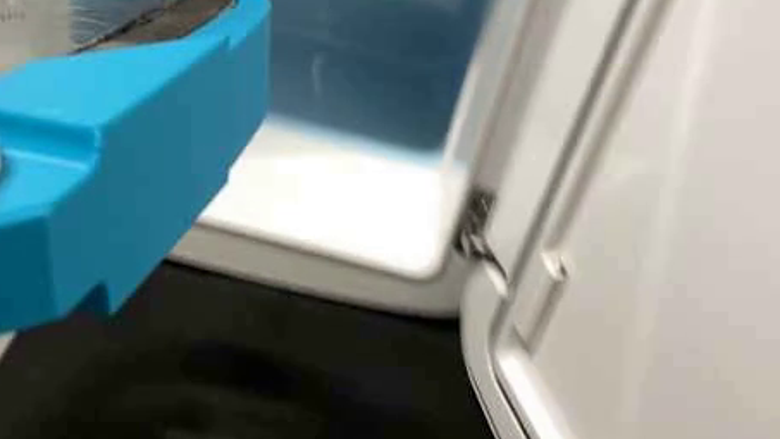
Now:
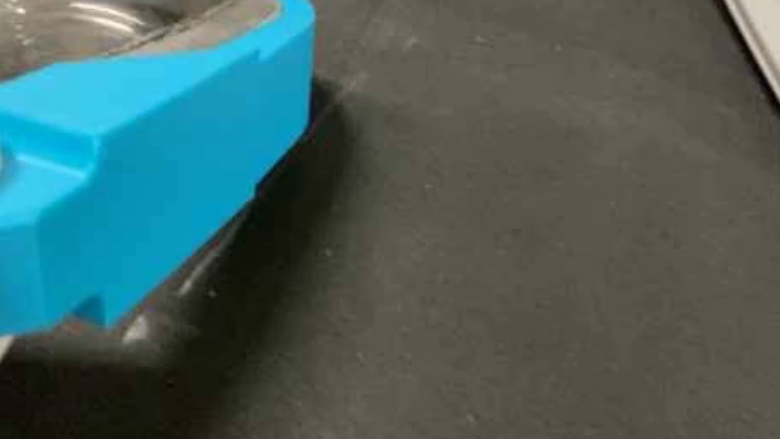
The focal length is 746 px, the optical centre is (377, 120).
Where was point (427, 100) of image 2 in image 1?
out of view
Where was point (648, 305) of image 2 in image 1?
out of view
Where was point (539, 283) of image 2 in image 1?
out of view
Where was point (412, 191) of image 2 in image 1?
out of view
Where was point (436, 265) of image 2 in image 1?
out of view
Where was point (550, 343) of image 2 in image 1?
out of view
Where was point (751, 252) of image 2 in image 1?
out of view
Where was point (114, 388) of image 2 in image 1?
out of view
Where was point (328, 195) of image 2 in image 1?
out of view
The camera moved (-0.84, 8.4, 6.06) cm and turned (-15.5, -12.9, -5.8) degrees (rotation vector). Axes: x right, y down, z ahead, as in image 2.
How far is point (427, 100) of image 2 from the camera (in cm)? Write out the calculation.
Same point in image 1: out of view, so can't triangulate
Depth by eye: about 20.8 cm
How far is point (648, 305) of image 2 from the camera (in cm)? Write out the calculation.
Same point in image 1: out of view, so can't triangulate
Depth by eye: about 17.3 cm
